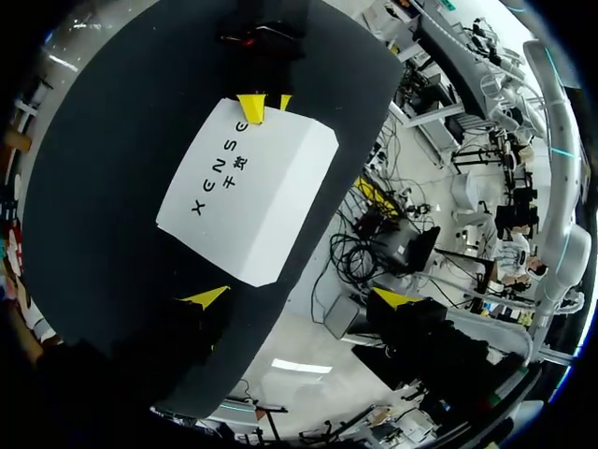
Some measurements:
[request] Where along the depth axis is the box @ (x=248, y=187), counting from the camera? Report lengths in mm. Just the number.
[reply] 193
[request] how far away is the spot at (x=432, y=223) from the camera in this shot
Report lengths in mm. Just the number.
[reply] 1574
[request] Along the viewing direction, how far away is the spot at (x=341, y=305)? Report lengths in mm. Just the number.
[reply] 1054
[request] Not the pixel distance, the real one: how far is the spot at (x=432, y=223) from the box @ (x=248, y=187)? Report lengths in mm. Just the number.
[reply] 1895
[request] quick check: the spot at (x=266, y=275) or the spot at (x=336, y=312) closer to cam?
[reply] spot at (x=266, y=275)
